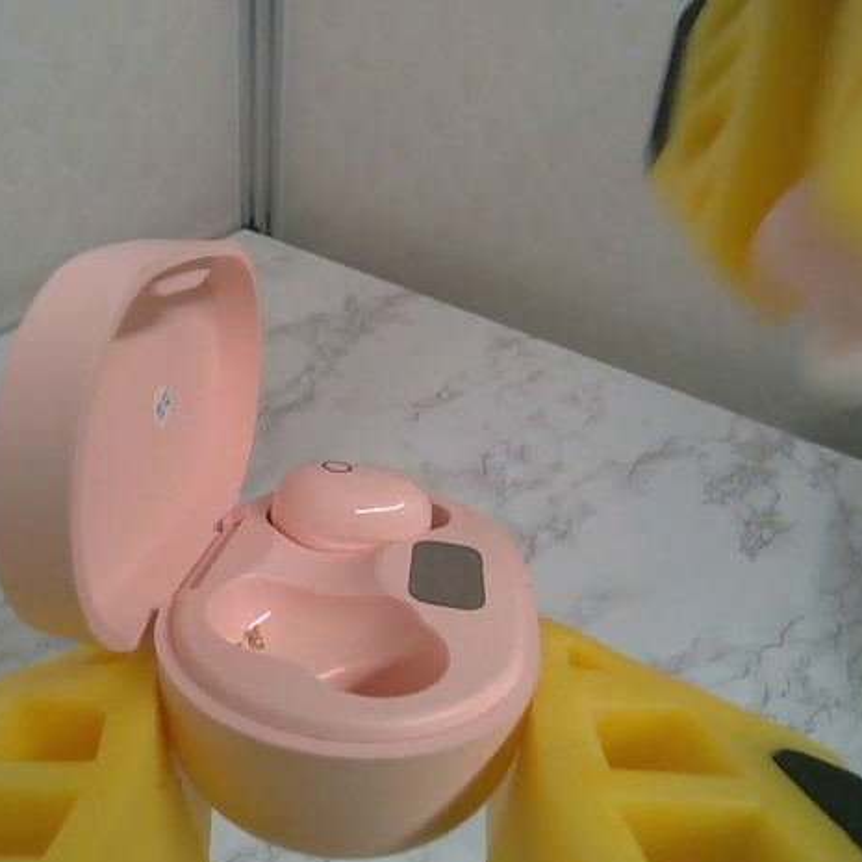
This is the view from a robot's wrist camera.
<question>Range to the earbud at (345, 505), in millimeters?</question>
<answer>93 millimeters from the camera.</answer>
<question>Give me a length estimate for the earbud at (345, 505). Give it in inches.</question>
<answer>I'd put the earbud at (345, 505) at 0.8 inches.</answer>
